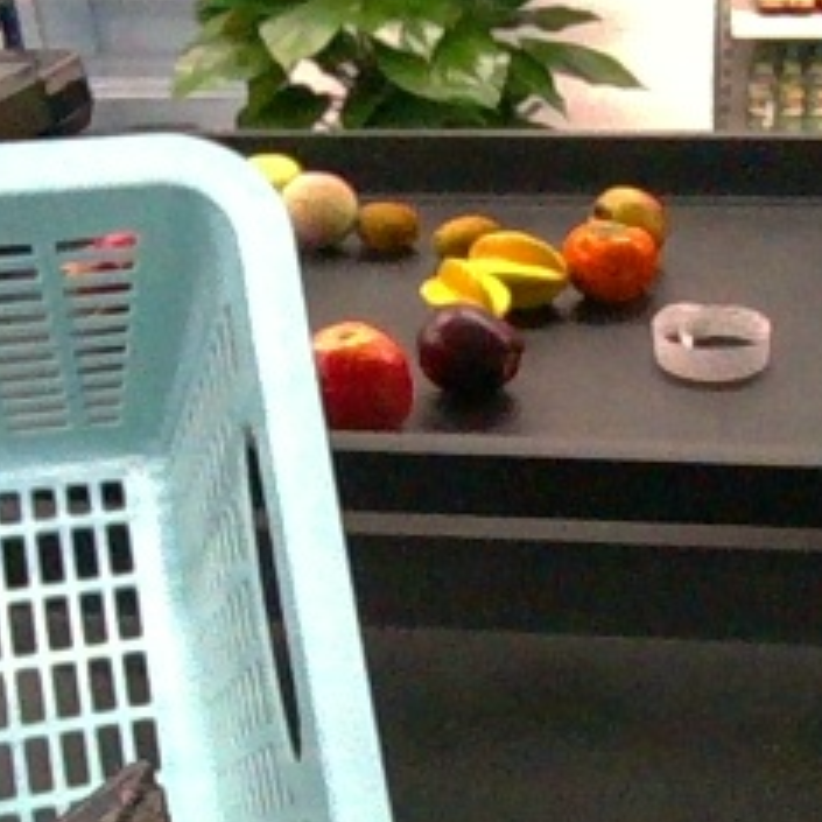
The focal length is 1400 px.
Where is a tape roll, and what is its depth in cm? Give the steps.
Pixel: (708, 344)
Edge pixels: (655, 344), (767, 344)
Span in the image = 767 - 655 = 112 px
Physical span ≈ 9.2 cm
Depth = focal length × physical span / span in the image = 1400 × 9.2 / 112 = 115.0 cm
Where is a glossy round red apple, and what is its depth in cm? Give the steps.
Pixel: (466, 348)
Edge pixels: (425, 330), (513, 373)
Span in the image = √((513 - 425)² + (373 - 330)²) = 98 px
Physical span ≈ 7.7 cm
Depth = focal length × physical span / span in the image = 1400 × 7.7 / 98 = 110.0 cm
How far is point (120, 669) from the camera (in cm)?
54.1
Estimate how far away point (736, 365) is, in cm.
112.2
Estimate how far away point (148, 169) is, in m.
0.40
